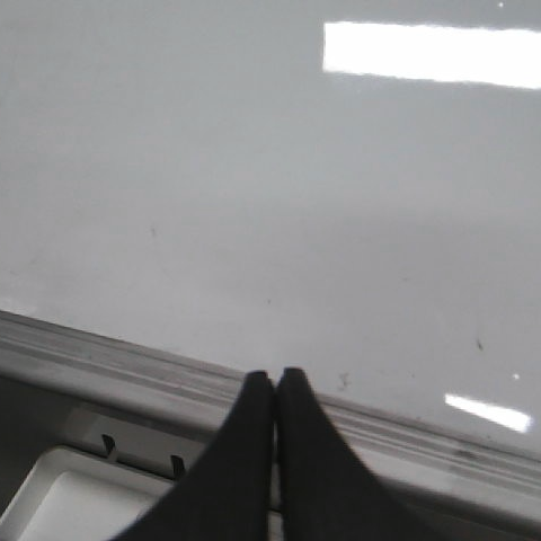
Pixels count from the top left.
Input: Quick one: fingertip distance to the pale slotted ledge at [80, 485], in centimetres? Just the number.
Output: 23.1
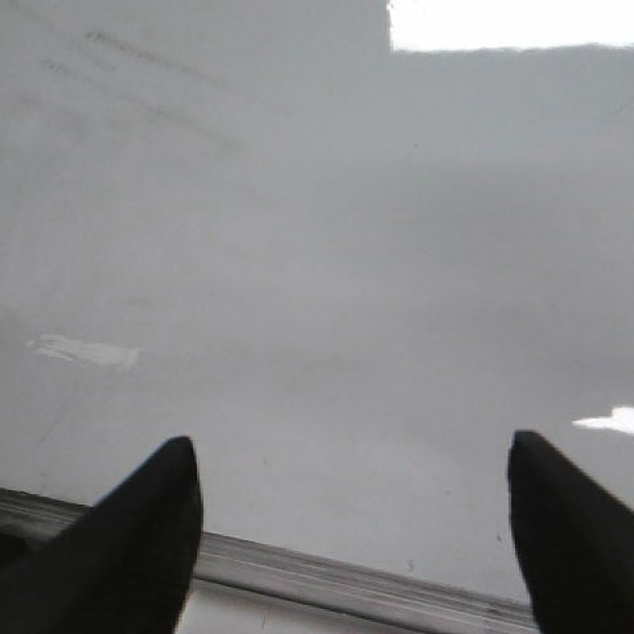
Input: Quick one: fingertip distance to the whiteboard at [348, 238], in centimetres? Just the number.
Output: 17.3
